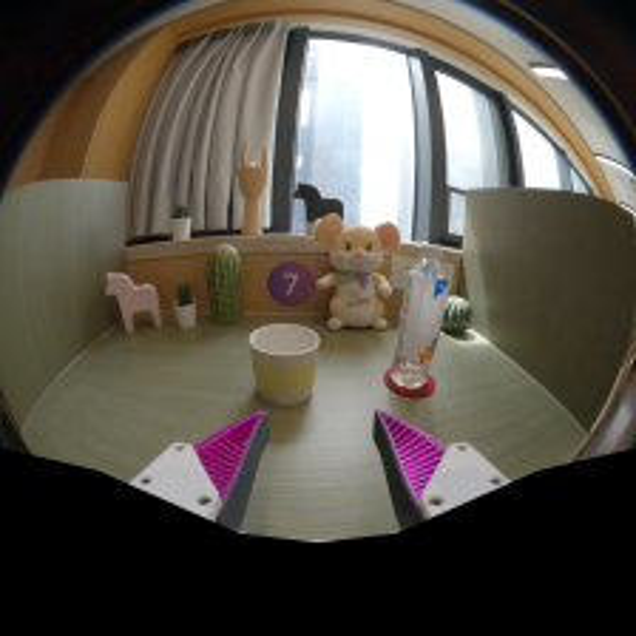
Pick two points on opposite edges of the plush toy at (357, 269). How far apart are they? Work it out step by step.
Physical size ≈ 21.7 cm
Opposite edges: (357, 228), (357, 325)
Size in the image = 325 - 228 = 97 px
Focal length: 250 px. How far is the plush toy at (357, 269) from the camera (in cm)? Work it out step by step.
Distance from the camera = focal length × physical size / size in the image = 250 × 21.7 / 97 = 55.9 cm
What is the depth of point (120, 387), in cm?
29.8
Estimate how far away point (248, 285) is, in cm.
61.8
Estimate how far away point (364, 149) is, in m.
1.06
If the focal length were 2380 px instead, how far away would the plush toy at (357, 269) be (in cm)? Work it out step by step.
Distance from the camera = focal length × physical size / size in the image = 2380 × 21.7 / 97 = 532.4 cm
